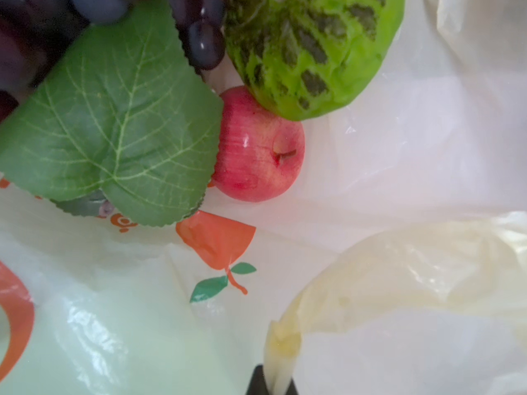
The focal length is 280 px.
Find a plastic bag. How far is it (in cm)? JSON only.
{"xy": [50, 347], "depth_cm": 9.4}
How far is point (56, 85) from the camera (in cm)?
8.8
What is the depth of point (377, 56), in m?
0.107
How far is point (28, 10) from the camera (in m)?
0.078
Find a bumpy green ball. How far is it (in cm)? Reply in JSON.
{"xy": [315, 12], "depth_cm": 9.4}
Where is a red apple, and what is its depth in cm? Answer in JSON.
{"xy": [262, 141], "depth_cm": 14.0}
